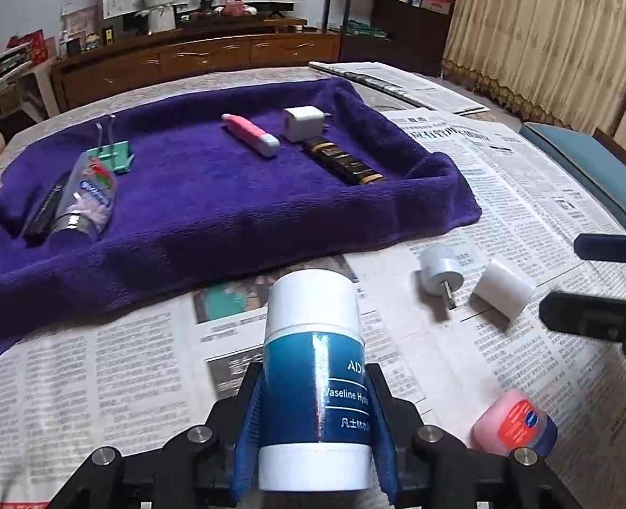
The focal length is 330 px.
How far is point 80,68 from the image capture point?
1.30m

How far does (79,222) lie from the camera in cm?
15.0

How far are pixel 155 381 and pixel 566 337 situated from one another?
23.6 cm

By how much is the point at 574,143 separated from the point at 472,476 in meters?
1.09

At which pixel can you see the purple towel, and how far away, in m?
(213,218), 0.146 m

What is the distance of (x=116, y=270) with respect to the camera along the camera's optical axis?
134mm

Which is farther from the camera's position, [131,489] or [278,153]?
[278,153]

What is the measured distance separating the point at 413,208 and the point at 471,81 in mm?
2778

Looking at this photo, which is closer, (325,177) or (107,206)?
(107,206)

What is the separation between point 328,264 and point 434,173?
98 millimetres

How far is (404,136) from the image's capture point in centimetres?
23.6

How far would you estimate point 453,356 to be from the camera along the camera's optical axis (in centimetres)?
14.7

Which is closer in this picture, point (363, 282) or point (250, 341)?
point (250, 341)

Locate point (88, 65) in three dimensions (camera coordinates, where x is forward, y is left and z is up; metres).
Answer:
(1.315, 1.271, 1.140)

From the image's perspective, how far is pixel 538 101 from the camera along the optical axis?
68.35 inches

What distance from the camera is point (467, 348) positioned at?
5.92 inches

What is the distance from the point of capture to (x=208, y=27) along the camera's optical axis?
4.956 ft

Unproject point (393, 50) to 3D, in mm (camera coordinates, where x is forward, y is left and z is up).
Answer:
(2139, -618, 1609)
